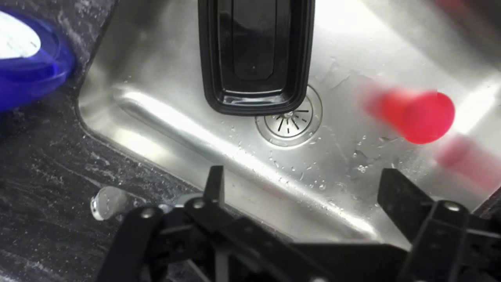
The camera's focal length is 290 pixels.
Would the red cup at (418, 112) make it through a 0.1m-wide passage? (yes/no)
Answer: yes
distance camera the red cup at (418, 112)
Answer: approximately 0.40m
